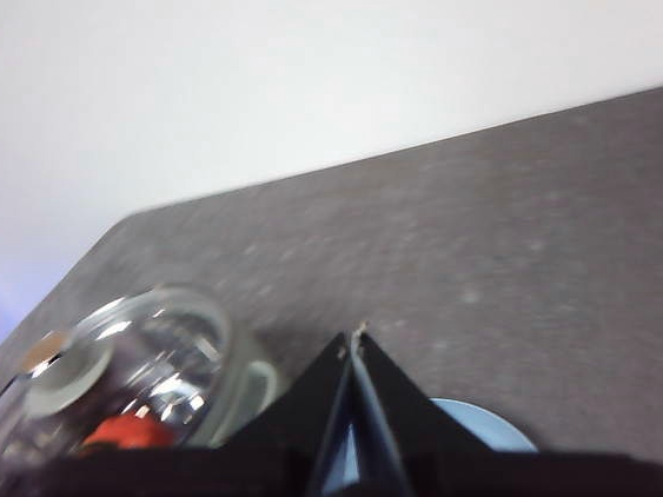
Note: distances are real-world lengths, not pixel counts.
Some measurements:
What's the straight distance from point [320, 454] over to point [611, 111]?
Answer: 68 centimeters.
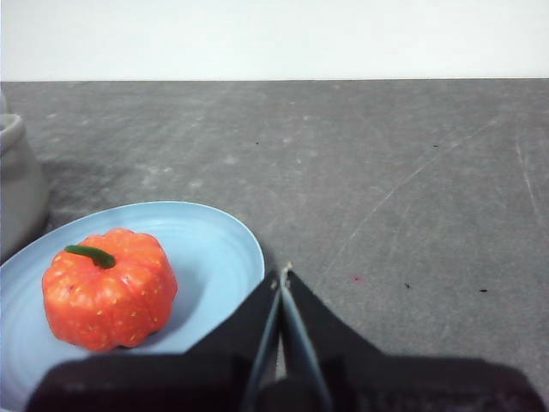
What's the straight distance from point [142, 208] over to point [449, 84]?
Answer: 55 centimeters.
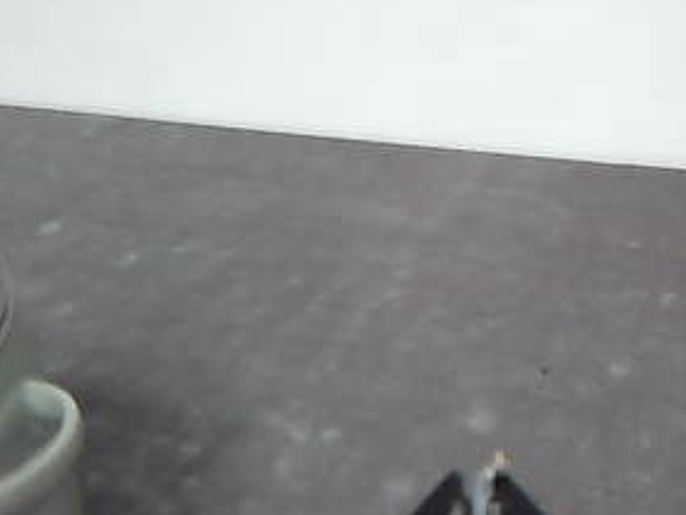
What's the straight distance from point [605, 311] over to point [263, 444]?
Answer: 21 centimeters.
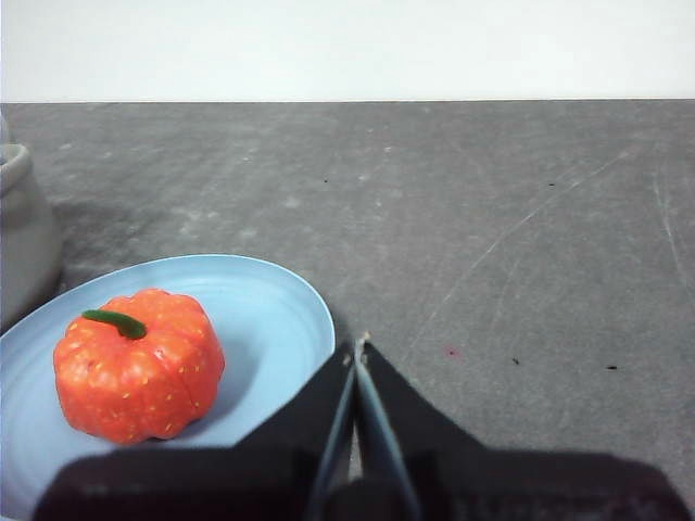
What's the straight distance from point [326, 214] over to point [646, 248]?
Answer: 26 centimeters.
